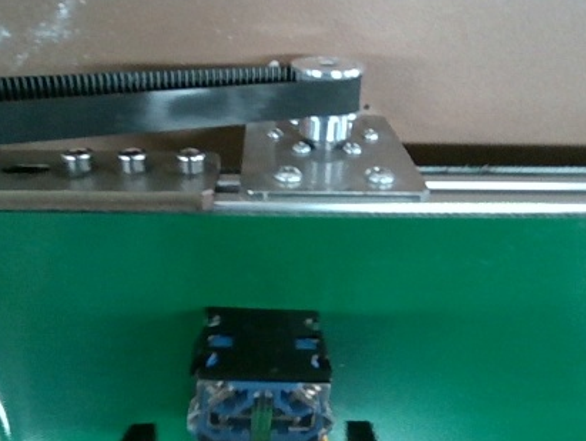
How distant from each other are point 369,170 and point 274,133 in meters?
0.038

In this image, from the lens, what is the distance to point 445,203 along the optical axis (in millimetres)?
143

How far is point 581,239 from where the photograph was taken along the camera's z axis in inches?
5.86

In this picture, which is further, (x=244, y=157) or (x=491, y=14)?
(x=491, y=14)

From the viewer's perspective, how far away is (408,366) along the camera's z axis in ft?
0.546

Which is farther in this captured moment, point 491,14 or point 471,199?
point 491,14

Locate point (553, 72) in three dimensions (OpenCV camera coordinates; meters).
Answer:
(0.092, -0.052, 0.197)

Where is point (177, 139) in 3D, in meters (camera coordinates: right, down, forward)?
(-0.041, -0.028, 0.196)

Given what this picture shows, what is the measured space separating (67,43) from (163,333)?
0.101m

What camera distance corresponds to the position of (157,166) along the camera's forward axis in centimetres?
14.3

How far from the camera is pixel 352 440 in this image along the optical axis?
143 millimetres

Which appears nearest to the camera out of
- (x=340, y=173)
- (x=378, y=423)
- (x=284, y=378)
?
(x=284, y=378)

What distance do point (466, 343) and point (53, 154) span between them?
0.420ft

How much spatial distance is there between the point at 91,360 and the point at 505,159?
0.535 feet

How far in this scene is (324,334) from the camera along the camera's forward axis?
15.9cm

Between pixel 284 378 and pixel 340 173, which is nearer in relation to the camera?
pixel 284 378

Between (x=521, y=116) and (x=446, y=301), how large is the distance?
0.088m

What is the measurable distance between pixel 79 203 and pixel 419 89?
0.402 feet

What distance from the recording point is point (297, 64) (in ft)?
0.529

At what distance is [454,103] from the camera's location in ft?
0.658

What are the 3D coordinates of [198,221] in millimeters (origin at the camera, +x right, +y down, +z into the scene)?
(-24, 0, 140)

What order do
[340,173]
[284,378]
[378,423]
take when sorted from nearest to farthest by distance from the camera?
[284,378] → [340,173] → [378,423]

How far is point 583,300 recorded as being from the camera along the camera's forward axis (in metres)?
0.159
